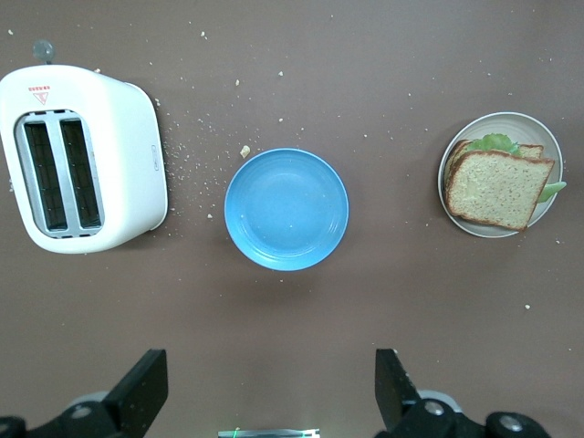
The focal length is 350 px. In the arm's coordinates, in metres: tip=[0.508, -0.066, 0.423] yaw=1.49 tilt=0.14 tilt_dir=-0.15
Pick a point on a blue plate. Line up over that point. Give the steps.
Blue plate: at (286, 203)
Where the gripper would land: (291, 201)
Error right in the image ~ -0.007 m
Error up in the image ~ -0.003 m
Image right, in the arm's axes = (cos(yaw), sin(yaw)) = (cos(1.49), sin(1.49)) = (0.081, 0.997)
Image up, in the arm's axes = (-sin(yaw), cos(yaw)) = (-0.997, 0.081)
Move = error right * image right + error up * image up = -0.007 * (0.081, 0.997) + (-0.003) * (-0.997, 0.081) = (0.002, -0.007) m
New position = tip + move = (0.508, -0.066) + (0.002, -0.007) = (0.510, -0.073) m
Distance to move = sqrt(0.002**2 + (-0.007)**2) = 0.007 m
Lined up to begin with (within 0.02 m)? 0.007 < 0.02, so yes
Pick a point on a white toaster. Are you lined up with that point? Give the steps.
White toaster: at (79, 128)
Where the gripper would land: (291, 201)
Error right in the image ~ -0.255 m
Error up in the image ~ 0.119 m
Image right, in the arm's axes = (cos(yaw), sin(yaw)) = (cos(1.49), sin(1.49)) = (0.081, 0.997)
Image up, in the arm's axes = (-sin(yaw), cos(yaw)) = (-0.997, 0.081)
Move = error right * image right + error up * image up = -0.255 * (0.081, 0.997) + 0.119 * (-0.997, 0.081) = (-0.139, -0.245) m
New position = tip + move = (0.508, -0.066) + (-0.139, -0.245) = (0.369, -0.311) m
Distance to move = sqrt((-0.139)**2 + (-0.245)**2) = 0.282 m
Lined up (within 0.02 m)? 0.282 >= 0.02, so no
